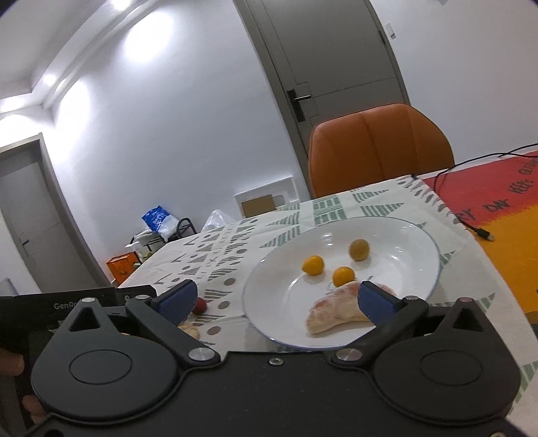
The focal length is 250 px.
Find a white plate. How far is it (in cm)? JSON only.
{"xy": [279, 294], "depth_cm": 27.7}
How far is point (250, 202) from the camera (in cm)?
182.8
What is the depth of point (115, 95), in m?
1.660
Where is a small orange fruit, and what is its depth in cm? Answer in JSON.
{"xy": [312, 266], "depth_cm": 29.2}
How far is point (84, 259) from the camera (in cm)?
218.5
